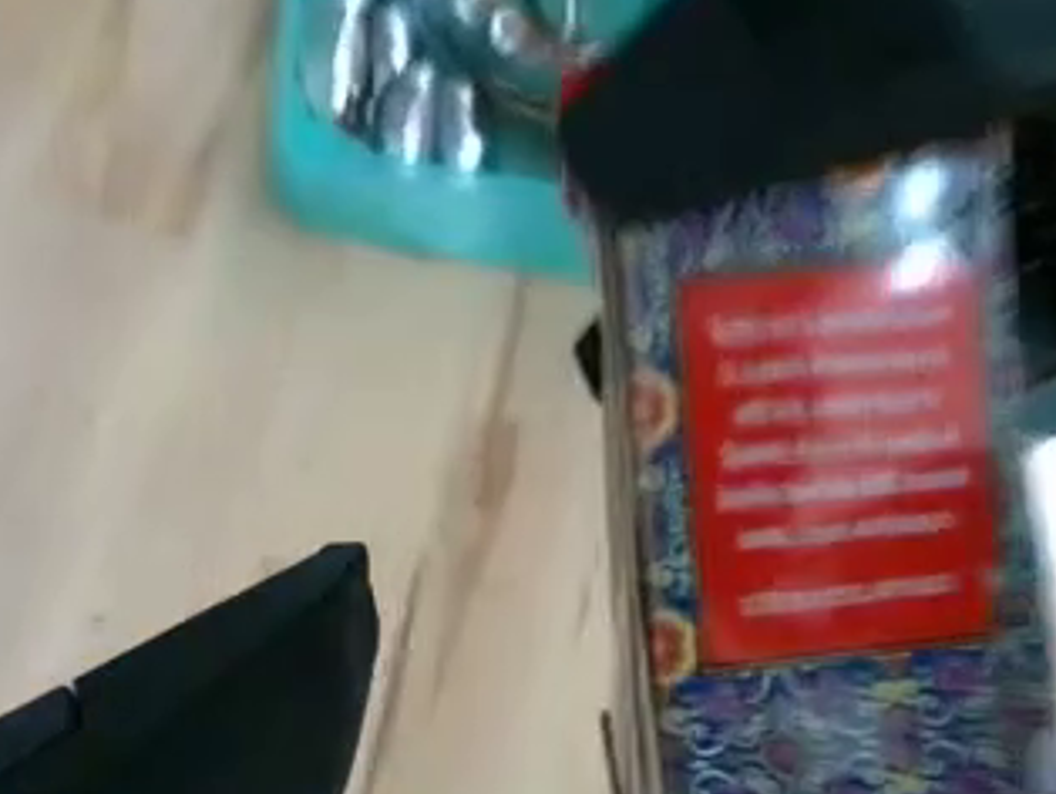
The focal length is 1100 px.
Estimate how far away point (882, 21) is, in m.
0.09
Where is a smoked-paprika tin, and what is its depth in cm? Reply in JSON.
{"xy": [828, 728], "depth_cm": 10.6}
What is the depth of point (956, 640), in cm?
10.6
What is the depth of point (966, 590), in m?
0.11
